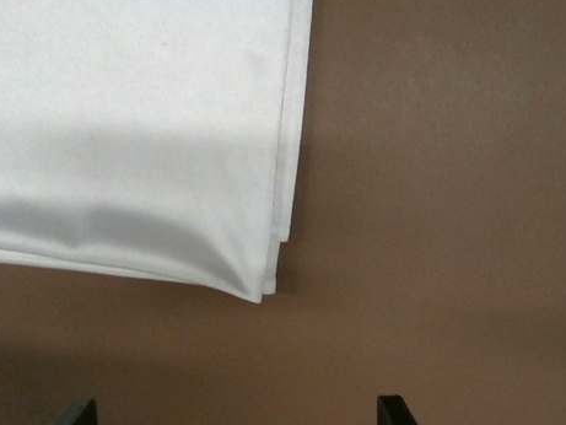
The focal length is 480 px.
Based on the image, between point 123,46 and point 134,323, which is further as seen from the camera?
point 134,323

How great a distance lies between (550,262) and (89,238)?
305 mm

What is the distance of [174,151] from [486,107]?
197 millimetres

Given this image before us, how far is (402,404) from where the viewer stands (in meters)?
0.14

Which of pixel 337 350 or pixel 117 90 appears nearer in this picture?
pixel 117 90

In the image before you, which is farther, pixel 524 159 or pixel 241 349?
pixel 241 349

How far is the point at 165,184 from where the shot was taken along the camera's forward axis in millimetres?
310

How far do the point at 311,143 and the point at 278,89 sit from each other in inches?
1.56

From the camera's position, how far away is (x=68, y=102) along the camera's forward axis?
311 millimetres

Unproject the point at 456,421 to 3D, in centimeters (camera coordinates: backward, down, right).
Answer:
(-33.1, 14.8, 12.2)

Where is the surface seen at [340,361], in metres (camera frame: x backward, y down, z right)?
(-0.330, 0.105, 0.040)

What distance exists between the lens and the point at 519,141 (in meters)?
0.30

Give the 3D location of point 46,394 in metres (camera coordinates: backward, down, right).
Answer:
(-0.353, 0.140, -0.182)

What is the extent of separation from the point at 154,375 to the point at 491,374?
9.40 inches

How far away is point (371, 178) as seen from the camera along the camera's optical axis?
30.8 cm

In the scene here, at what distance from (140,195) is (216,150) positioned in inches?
2.35

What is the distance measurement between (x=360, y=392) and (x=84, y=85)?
28.1cm

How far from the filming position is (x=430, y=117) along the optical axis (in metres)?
0.30

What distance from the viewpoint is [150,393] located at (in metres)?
0.35

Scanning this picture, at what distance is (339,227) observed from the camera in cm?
31.5

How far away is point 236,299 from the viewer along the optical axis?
1.076 feet
